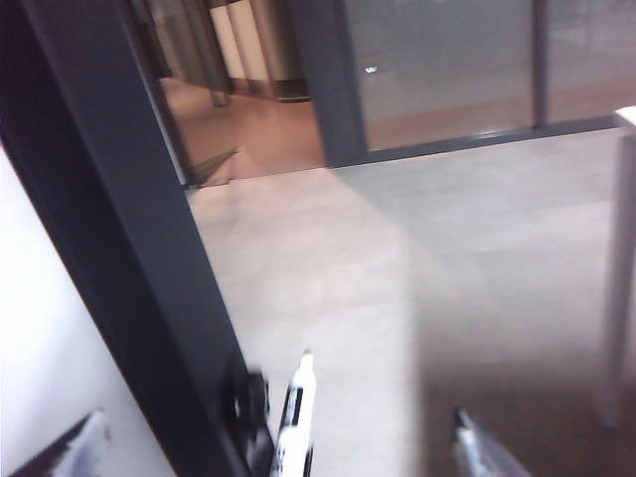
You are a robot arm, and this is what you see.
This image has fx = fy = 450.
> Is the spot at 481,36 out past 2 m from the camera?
yes
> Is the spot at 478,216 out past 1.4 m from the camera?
yes
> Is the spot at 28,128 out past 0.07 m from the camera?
yes
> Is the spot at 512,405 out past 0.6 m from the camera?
yes
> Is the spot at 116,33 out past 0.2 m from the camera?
no
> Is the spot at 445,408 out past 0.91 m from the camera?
yes
